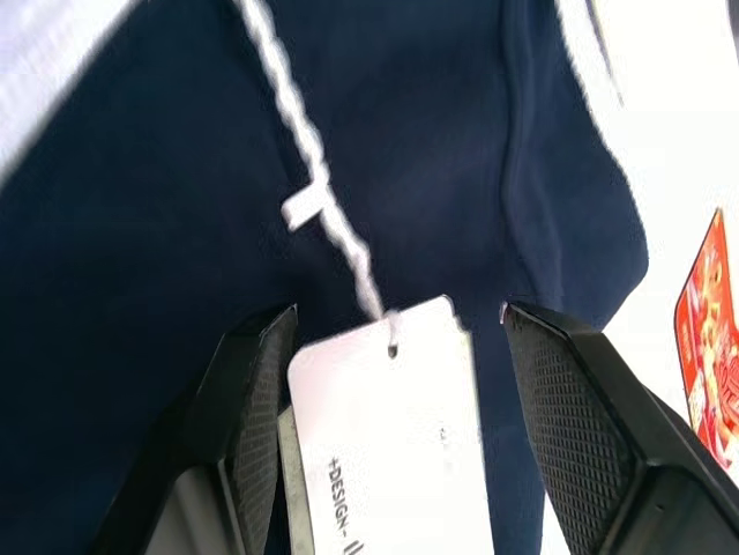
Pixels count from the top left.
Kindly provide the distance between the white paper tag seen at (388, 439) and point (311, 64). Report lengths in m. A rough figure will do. 0.09 meters
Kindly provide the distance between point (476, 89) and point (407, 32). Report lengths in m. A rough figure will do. 0.03 meters
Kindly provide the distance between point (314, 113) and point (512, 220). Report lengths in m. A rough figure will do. 0.07 meters
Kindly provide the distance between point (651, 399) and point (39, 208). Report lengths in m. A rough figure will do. 0.10 meters
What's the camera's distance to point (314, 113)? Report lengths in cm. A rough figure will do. 11 centimeters
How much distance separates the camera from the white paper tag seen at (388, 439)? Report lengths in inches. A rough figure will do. 4 inches
